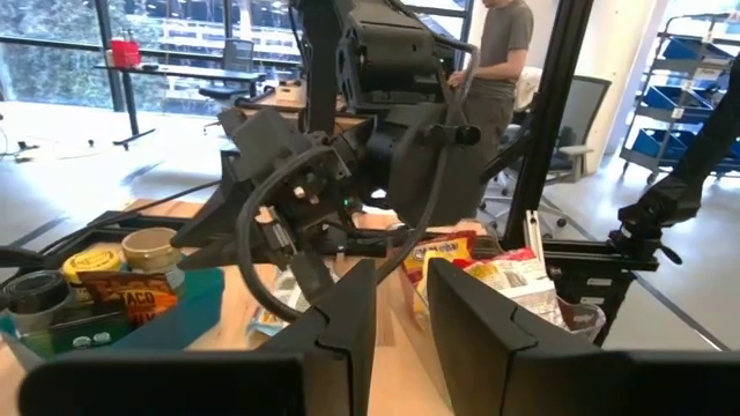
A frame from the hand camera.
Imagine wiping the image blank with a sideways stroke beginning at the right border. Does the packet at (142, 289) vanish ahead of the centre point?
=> no
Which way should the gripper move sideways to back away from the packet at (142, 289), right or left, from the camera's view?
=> right
